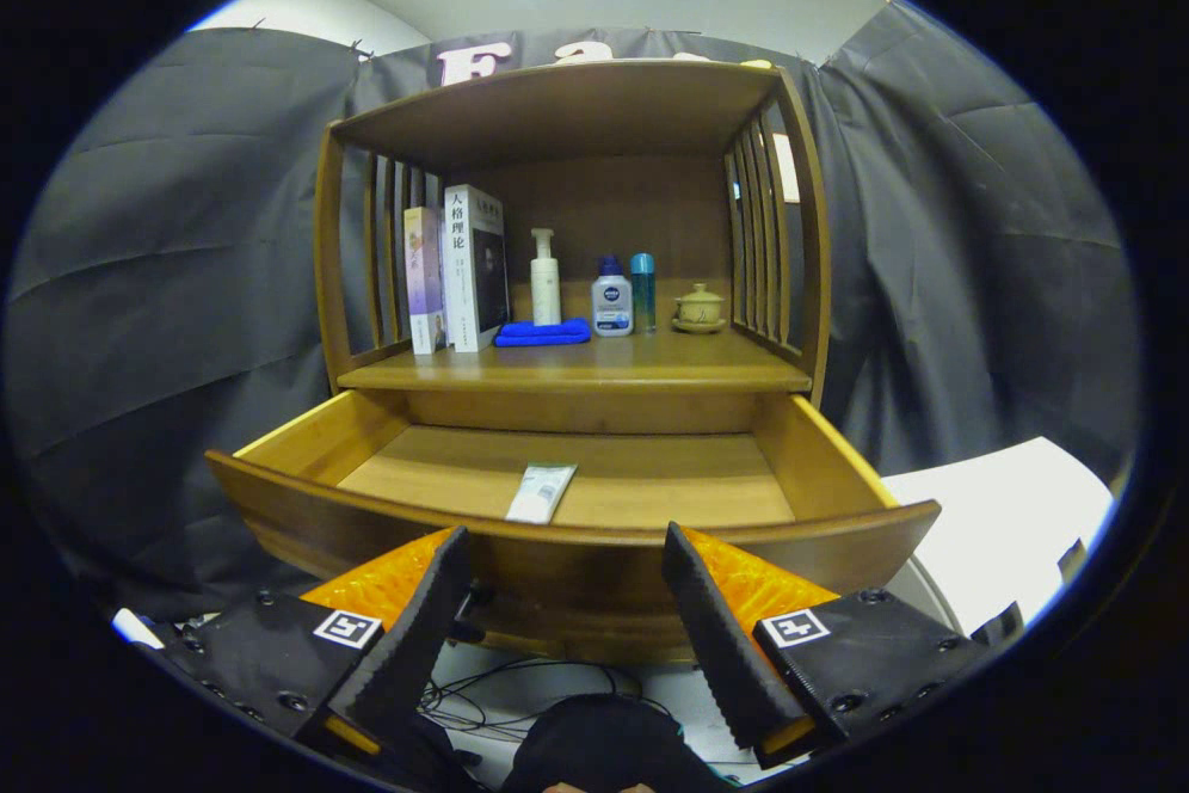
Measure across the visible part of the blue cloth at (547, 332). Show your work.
True size ≈ 13.3 cm
Edge pixels: (495, 335), (589, 330)
Size in pixels = √((589 − 495)² + (335 − 330)²) = 94 px
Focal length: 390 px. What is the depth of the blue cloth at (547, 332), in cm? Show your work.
Depth = focal length × true size ÷ size in pixels = 390 × 13.3 ÷ 94 = 55.2 cm
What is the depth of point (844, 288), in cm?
88.6
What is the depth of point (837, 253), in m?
0.873
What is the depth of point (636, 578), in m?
0.149
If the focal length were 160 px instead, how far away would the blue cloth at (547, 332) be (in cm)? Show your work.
Depth = focal length × true size ÷ size in pixels = 160 × 13.3 ÷ 94 = 22.6 cm
